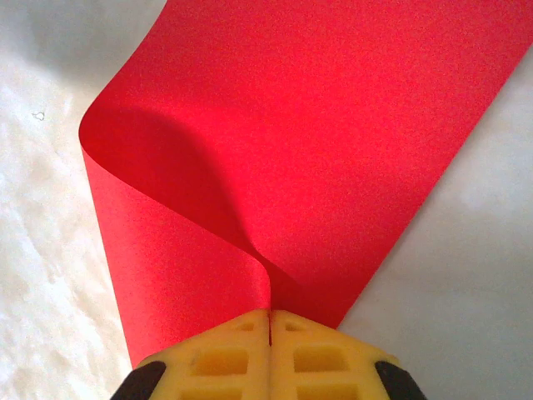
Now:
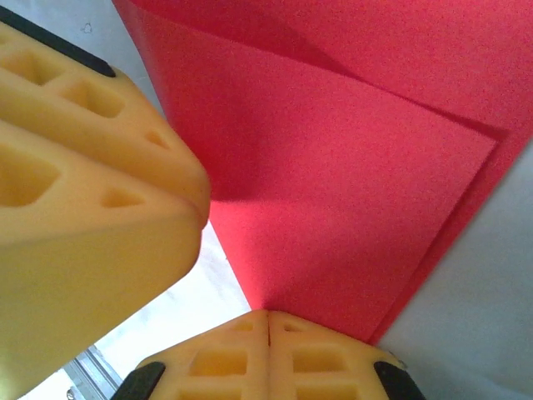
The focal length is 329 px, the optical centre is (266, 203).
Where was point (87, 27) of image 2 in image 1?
[40, 115]
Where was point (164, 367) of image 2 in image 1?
on the gripper
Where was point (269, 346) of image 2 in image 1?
on the gripper
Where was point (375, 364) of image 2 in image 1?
on the gripper
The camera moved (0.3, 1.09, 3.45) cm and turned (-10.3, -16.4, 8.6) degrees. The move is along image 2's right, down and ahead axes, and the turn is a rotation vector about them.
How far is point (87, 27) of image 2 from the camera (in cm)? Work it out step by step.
Match in image 1: (40, 115)
Lens distortion: small
Corrected for the turn = (40, 115) rotated by (10.3, 16.4, -8.6) degrees = (137, 92)
Parallax in y = 92 - 27 = 65 px
Pixels from centre = 92 - 203 = -111 px
Depth = (focal length * move down - pixels from centre * move ahead) / parallax = (329 * 1.09 - (-111) * 3.45) / 65 = (358.61 - (-382.95)) / 65 = 741.56 / 65 = 11.4 cm
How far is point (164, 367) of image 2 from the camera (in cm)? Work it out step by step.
Match in image 1: it moves with the camera, so can't triangulate
Estimated depth: about 6.2 cm
